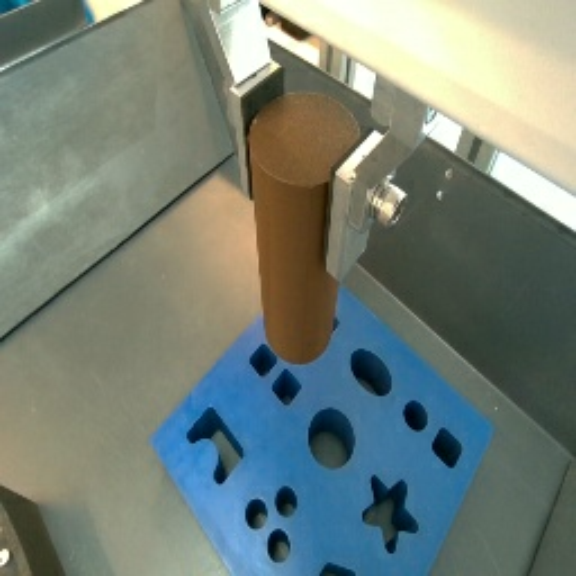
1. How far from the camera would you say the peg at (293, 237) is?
12.7 cm, roughly.
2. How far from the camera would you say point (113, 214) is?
49.5 cm, roughly.
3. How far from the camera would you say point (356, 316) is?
38.0 cm, roughly.
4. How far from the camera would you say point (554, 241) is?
28.6 cm, roughly.
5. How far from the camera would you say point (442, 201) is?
34.2 cm, roughly.
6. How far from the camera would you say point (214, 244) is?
49.9 cm, roughly.
